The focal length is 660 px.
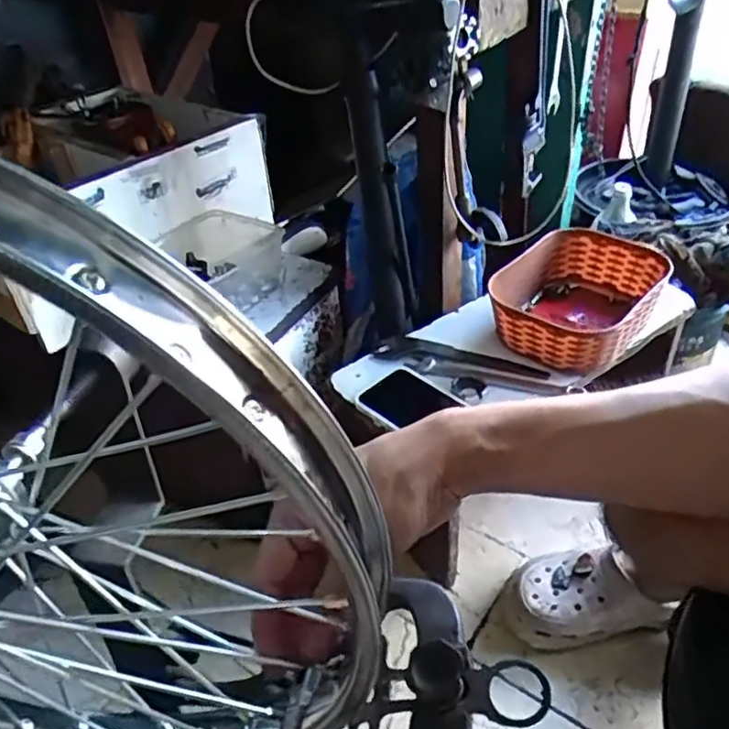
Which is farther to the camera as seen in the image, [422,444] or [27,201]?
[422,444]

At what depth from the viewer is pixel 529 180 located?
2.739 ft

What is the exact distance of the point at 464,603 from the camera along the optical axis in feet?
2.561

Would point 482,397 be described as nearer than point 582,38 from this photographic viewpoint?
Yes

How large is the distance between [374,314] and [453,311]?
0.343 feet

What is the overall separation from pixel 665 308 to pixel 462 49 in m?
0.396

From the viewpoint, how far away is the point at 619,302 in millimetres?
830

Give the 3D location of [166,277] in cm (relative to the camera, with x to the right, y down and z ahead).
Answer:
(-6.5, -2.9, 22.1)

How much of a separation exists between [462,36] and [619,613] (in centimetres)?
61.8

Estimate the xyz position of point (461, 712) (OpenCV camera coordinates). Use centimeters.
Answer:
(4.8, 17.2, 32.4)

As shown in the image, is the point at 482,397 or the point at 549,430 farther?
the point at 482,397

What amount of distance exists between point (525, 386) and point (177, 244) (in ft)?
1.442

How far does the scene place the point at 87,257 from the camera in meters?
0.212

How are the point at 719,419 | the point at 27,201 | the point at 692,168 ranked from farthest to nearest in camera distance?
the point at 692,168 → the point at 719,419 → the point at 27,201

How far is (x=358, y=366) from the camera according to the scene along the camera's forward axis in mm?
766

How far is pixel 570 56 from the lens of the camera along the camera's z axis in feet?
2.631

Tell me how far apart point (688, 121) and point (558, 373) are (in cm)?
83.5

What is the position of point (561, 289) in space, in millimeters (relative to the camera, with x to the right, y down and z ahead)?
(255, -96, 842)

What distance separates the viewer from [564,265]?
855 millimetres

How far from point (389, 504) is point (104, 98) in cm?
80.5

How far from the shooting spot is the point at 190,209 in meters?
0.797

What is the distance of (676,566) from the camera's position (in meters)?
0.373

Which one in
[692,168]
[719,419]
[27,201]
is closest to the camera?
[27,201]
